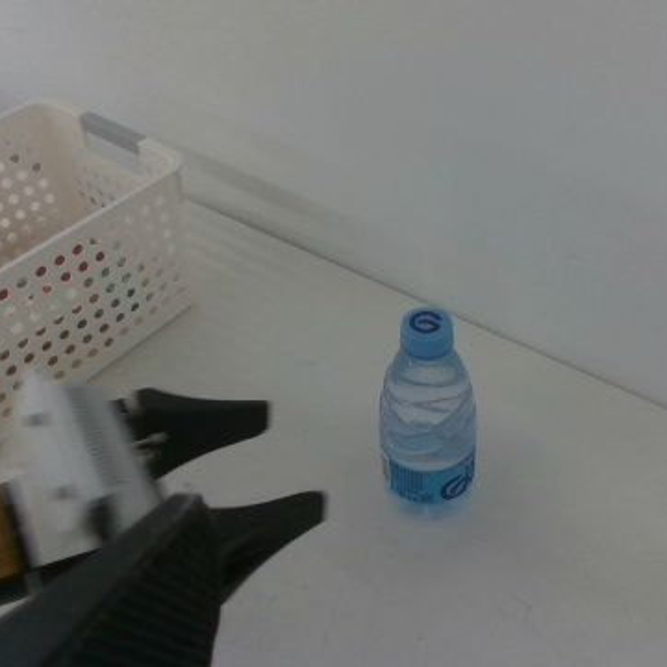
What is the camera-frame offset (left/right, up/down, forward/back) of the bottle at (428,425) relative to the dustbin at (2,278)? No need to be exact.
280 mm to the right, 92 mm down, 39 mm back

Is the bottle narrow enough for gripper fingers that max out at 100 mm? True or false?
True

